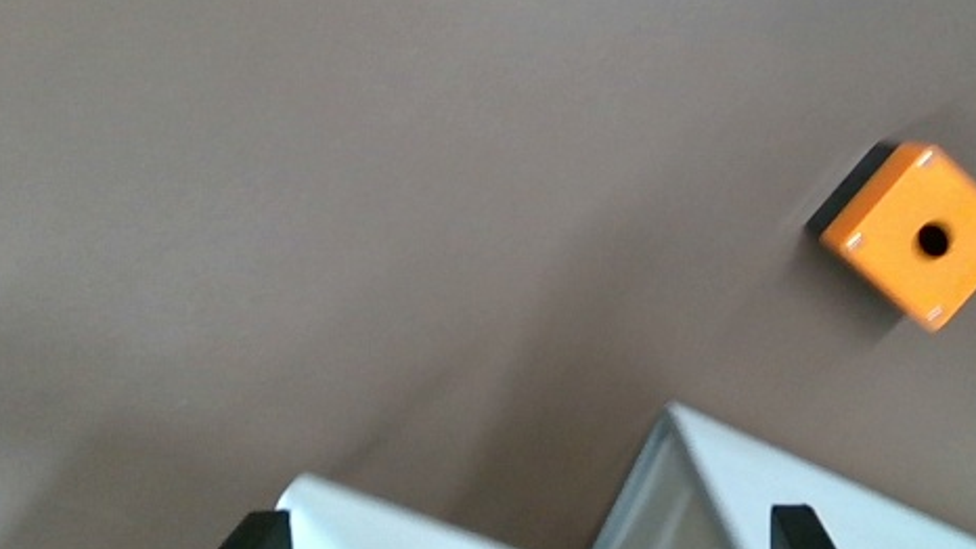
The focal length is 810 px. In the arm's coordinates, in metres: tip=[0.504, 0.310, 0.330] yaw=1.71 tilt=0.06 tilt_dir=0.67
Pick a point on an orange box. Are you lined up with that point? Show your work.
Orange box: pixel (907, 221)
Spot straight below the gripper: (545, 231)
Gap right in the image ≈ 0.199 m
Gap up in the image ≈ 0.013 m
Image right, in the arm's axes = (cos(yaw), sin(yaw)) = (cos(1.71), sin(1.71)) = (-0.139, 0.990)
Image up, in the arm's axes = (-sin(yaw), cos(yaw)) = (-0.990, -0.139)
Move = gap right × image right + gap up × image up = 0.199 × (-0.139, 0.990) + 0.013 × (-0.990, -0.139) = (-0.041, 0.195) m
New position = tip + move = (0.504, 0.310) + (-0.041, 0.195) = (0.463, 0.505) m
Length of the move = √((-0.041)² + 0.195²) = 0.199 m
Lined up (within 0.02 m)? 0.199 ≥ 0.02, so no
